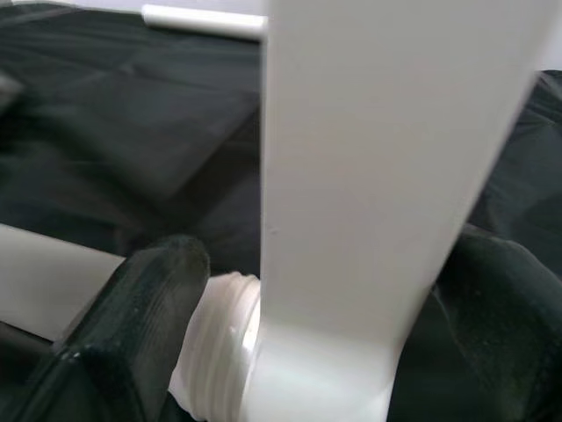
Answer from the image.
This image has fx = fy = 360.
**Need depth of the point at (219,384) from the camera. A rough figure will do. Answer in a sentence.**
From the lens, the point at (219,384) is about 91mm away.

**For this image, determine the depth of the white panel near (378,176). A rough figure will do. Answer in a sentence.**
From the viewpoint of this photo, the white panel near (378,176) is 61mm away.

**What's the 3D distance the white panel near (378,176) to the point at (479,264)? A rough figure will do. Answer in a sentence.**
The Euclidean distance from the white panel near (378,176) to the point at (479,264) measures 30mm.

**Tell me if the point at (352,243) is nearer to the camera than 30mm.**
no

